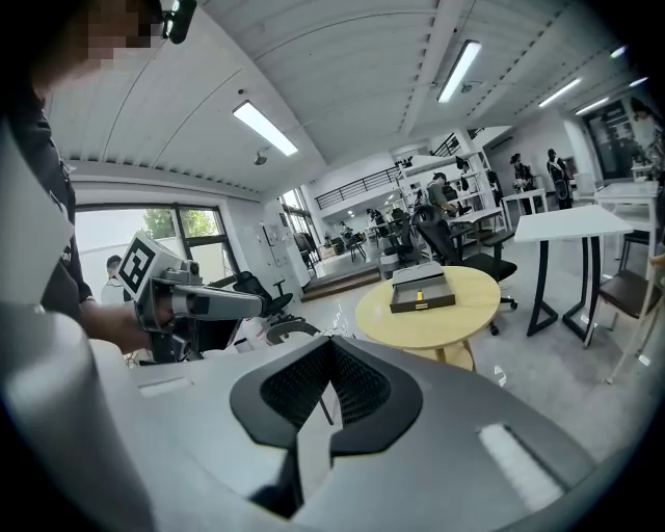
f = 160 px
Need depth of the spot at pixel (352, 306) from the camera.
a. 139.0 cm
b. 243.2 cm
b
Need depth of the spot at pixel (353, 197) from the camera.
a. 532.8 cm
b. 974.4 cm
a
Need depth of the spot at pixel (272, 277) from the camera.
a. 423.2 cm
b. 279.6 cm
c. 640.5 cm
b
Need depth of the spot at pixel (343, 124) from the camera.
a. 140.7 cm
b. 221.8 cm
b
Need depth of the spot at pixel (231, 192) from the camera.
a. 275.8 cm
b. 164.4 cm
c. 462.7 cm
a
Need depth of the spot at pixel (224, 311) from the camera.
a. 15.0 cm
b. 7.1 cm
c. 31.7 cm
a
